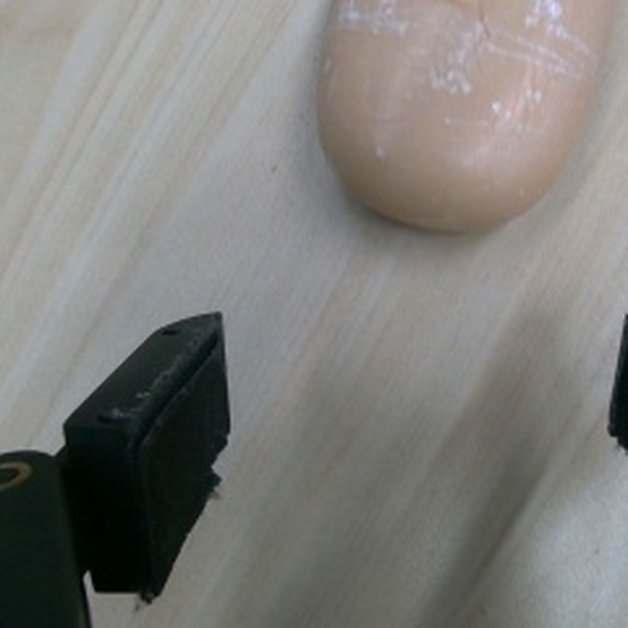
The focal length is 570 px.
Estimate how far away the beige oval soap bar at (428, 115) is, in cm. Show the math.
True size ~ 5.4 cm
Edge pixels: (320, 115), (587, 115)
Apparent size = 587 - 320 = 267 px
Depth = focal length * true size / apparent size = 570 * 5.4 / 267 = 11.5 cm
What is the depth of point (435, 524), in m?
0.126
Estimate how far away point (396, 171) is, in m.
0.111
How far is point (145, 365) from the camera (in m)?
0.078
